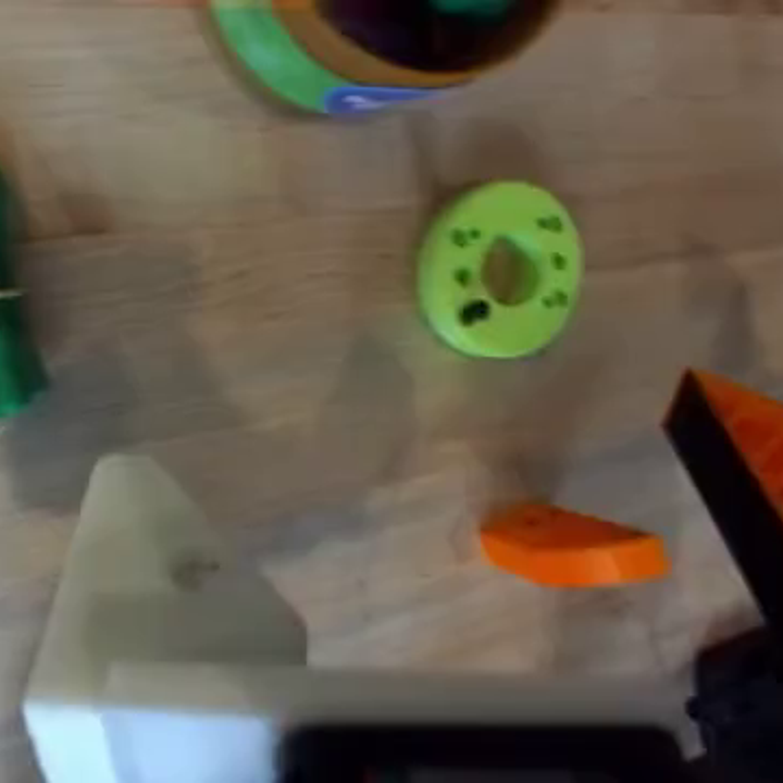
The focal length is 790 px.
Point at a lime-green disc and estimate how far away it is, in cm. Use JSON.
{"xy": [496, 325], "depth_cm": 40.4}
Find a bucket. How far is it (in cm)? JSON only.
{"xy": [342, 55], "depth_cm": 29.3}
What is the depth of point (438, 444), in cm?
41.3
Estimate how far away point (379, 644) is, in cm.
39.9
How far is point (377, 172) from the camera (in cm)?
39.9
